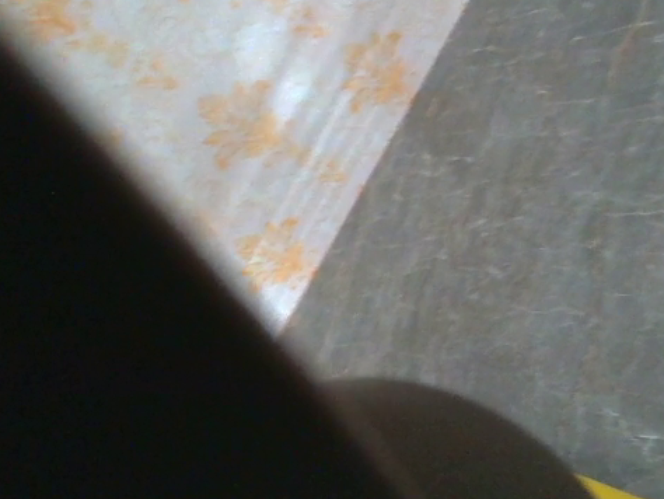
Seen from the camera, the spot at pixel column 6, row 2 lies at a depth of 27 cm.
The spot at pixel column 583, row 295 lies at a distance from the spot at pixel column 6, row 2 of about 30 cm.
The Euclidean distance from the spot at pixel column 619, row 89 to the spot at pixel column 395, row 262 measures 16 cm.
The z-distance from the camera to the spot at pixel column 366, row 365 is 33 cm.
